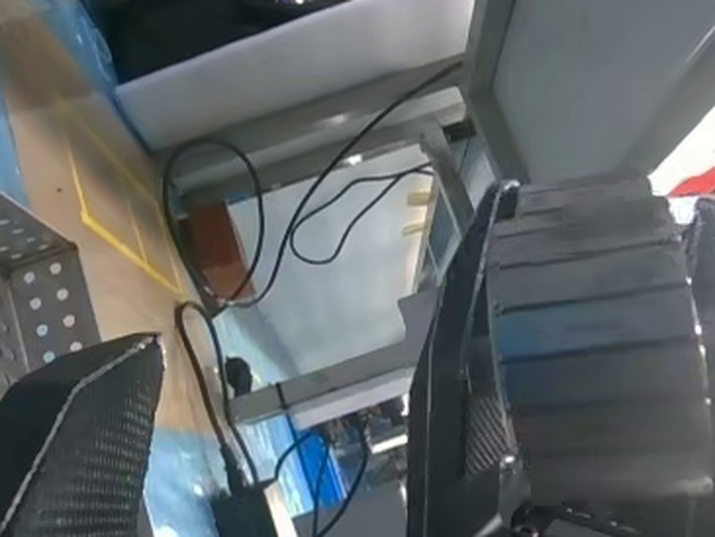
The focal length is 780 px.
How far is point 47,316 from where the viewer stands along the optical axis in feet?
1.291

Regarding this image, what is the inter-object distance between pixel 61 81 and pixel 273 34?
0.912ft

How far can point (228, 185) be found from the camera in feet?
3.476

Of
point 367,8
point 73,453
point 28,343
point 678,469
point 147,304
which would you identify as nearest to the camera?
point 73,453

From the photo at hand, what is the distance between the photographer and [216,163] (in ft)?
3.328

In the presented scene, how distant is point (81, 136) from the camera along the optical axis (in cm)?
65.5

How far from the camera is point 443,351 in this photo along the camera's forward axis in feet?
0.423

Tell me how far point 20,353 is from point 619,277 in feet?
1.127

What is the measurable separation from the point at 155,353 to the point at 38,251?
322 millimetres

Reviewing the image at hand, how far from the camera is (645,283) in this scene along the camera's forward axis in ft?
0.326

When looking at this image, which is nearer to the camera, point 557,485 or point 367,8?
point 557,485

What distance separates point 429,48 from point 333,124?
15.5cm

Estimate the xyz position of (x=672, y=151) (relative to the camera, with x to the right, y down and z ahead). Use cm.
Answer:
(23.3, -8.6, 57.1)

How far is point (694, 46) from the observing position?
1.601ft

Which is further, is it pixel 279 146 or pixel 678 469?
pixel 279 146

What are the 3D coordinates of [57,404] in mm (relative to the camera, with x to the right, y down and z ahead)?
(-29, 13, 74)

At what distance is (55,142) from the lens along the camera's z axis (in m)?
0.576

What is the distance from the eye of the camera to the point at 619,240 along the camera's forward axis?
106 millimetres

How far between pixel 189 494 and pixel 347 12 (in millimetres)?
551

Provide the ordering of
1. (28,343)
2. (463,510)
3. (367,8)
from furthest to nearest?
(367,8) > (28,343) > (463,510)

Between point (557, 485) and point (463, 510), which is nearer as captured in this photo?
point (557, 485)

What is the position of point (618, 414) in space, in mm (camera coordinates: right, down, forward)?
(33, 18, 97)

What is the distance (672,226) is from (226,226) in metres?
0.933
